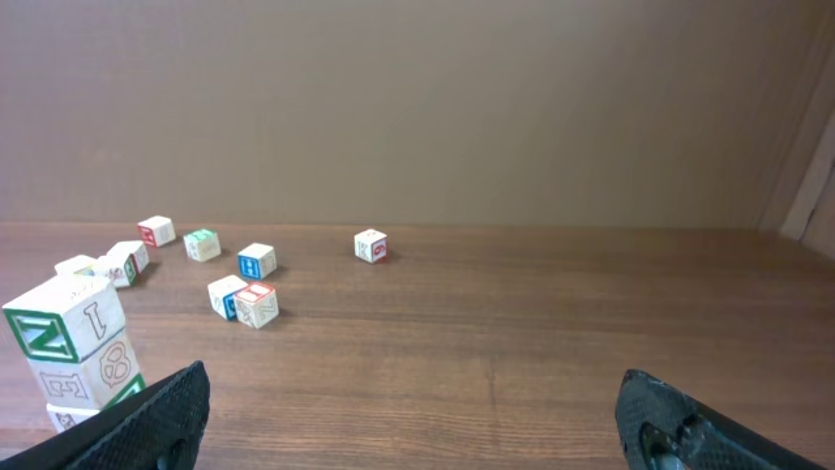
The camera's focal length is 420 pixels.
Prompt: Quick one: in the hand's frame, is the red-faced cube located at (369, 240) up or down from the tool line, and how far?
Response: down by 15.5 cm

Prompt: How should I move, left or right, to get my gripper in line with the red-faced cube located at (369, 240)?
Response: left

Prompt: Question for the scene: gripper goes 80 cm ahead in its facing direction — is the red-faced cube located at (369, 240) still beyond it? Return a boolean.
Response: false

